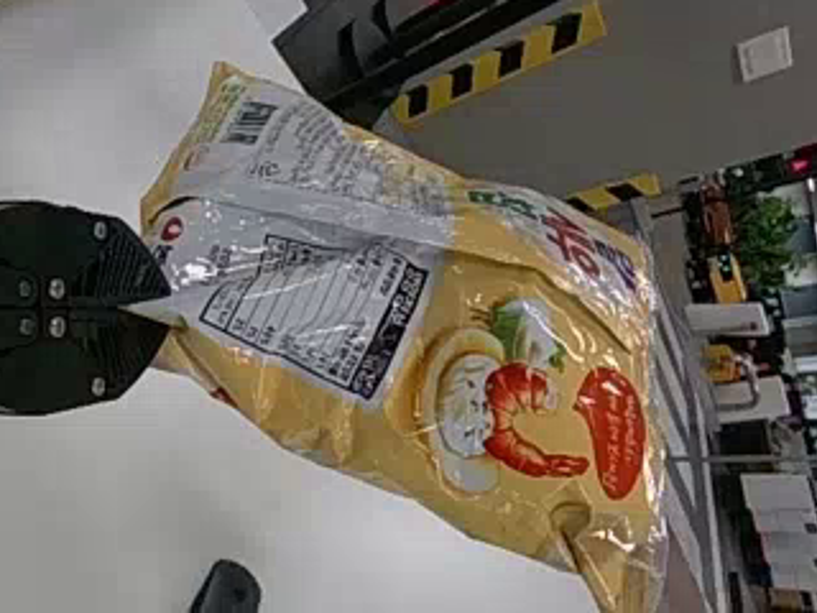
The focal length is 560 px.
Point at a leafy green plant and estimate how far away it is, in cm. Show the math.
Pixel: (762, 215)
Opposite edges: (759, 194), (773, 288)
Apparent size = sqrt((773 - 759)^2 + (288 - 194)^2) = 95 px
Real size: about 143.3 cm
Depth = focal length * real size / apparent size = 560 * 143.3 / 95 = 844.7 cm
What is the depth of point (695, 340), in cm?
833.6
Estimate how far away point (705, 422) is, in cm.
814.4
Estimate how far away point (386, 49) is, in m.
2.091
